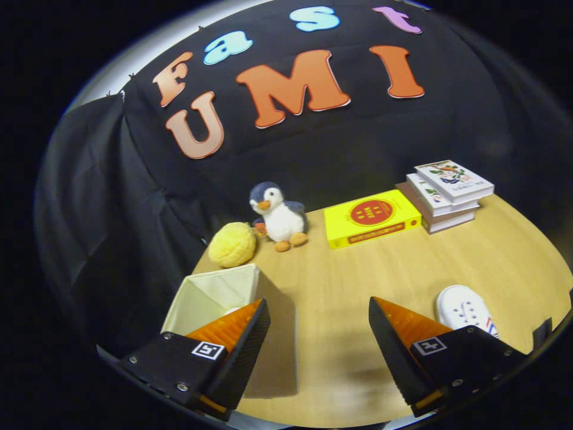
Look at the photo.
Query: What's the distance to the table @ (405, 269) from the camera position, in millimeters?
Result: Approximately 341mm.
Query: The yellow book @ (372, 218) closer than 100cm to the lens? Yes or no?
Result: Yes.
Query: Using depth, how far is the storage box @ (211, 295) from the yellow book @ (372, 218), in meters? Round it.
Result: About 0.45m apart.
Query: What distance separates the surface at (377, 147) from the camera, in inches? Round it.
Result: I'd say 25in.
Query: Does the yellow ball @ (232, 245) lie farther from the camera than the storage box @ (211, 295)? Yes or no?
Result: Yes.
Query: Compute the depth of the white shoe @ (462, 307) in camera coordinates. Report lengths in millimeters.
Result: Estimated at 175mm.
